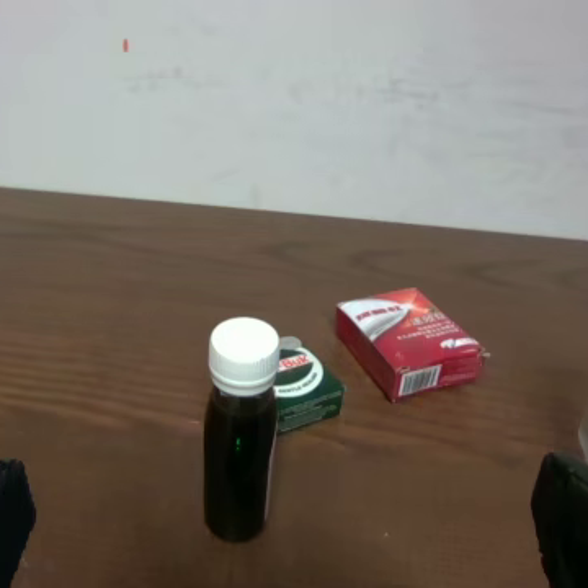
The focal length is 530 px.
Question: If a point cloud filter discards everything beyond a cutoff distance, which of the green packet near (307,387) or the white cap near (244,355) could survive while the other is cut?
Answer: the white cap

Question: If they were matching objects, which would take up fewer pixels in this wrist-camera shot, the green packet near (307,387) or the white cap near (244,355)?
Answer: the green packet

